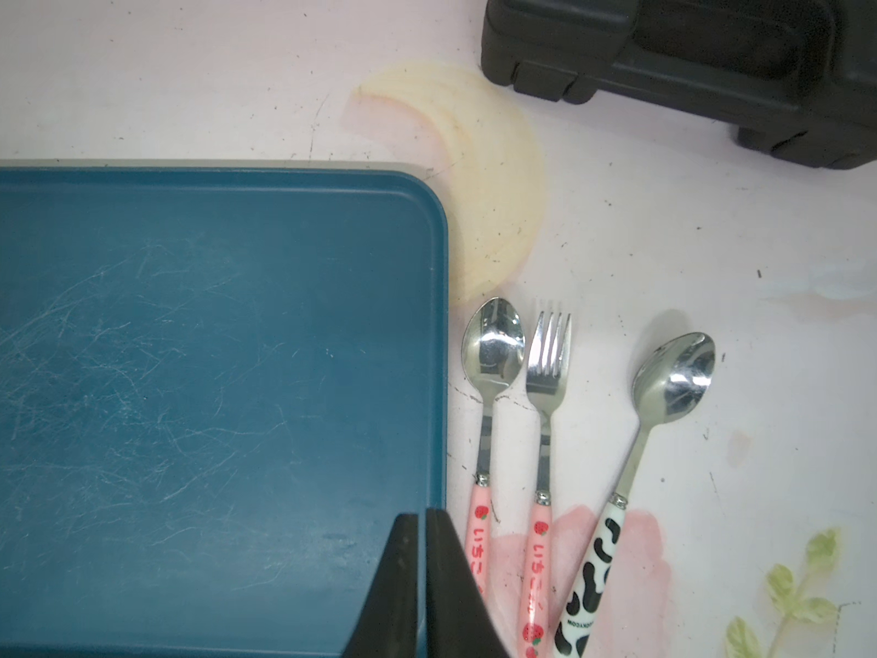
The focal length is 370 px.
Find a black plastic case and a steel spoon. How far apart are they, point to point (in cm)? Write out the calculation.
Black plastic case: pixel (826, 76), depth ≈ 17.6 cm
Steel spoon: pixel (672, 380), depth ≈ 20.3 cm
Gap in the image plane ≈ 15.0 cm
Depth gap = 20.3 − 17.6 = 2.7 cm
Distance = √(gap in the image plane² + depth gap²) = √(15.0² + 2.7²) = 15.2 cm
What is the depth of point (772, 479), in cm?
21.3
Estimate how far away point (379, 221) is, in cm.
22.9
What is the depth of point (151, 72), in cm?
24.6
